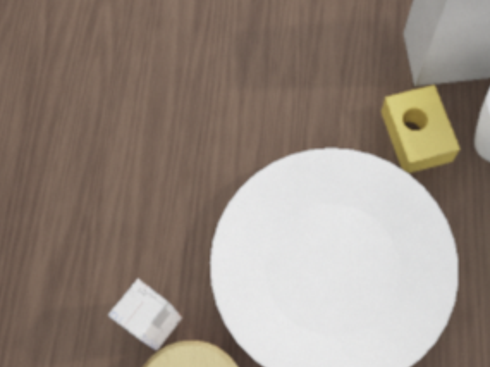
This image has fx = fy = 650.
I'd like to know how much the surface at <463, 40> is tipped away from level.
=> 90 degrees.
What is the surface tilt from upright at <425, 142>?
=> 90 degrees.
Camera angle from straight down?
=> 22 degrees.
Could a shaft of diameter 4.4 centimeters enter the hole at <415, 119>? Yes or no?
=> No.
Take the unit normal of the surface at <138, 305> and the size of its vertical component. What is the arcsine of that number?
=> 90 degrees.
